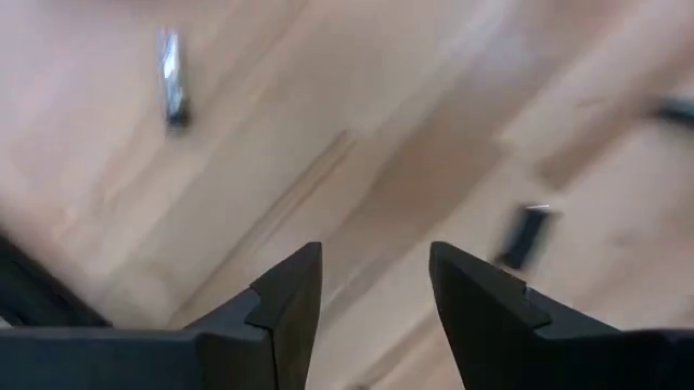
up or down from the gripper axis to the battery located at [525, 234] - Down.
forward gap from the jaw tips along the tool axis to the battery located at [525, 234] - 2.5in.
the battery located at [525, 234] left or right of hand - Right.
